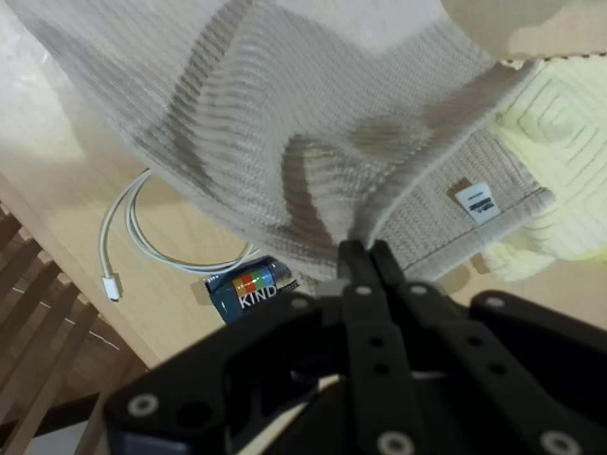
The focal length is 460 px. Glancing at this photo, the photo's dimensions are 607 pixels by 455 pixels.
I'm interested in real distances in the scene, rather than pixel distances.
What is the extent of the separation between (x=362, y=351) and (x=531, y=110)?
0.301m

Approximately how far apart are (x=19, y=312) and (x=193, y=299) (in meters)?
0.302

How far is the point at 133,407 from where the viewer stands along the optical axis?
8.3cm

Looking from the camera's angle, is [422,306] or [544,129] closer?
[422,306]

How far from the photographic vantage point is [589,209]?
1.175 feet

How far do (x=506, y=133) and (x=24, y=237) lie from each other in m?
0.634

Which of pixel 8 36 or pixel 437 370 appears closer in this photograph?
pixel 437 370

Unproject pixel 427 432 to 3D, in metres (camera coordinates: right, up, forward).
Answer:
(0.021, -0.035, 0.080)

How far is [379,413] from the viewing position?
0.248 feet

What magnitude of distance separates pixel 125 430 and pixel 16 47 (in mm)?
338

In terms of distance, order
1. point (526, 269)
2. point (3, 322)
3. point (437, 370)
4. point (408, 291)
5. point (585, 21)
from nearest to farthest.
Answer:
point (437, 370)
point (408, 291)
point (585, 21)
point (526, 269)
point (3, 322)

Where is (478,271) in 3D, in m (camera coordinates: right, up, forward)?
(0.179, -0.045, 0.482)

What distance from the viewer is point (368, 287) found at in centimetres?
12.9

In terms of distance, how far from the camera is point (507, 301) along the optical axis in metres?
0.122

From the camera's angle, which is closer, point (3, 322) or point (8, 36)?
point (8, 36)

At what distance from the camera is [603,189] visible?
35.3 cm

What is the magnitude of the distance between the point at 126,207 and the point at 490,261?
336mm

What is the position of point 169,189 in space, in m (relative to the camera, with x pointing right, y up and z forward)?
(-0.115, 0.033, 0.393)

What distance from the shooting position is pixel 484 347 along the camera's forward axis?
98mm

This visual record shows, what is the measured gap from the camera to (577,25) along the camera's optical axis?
352 millimetres

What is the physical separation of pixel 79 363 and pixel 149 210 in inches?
57.02

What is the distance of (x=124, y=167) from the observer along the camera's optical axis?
1.239 ft

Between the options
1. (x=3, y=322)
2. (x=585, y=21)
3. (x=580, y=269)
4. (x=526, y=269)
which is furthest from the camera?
(x=3, y=322)
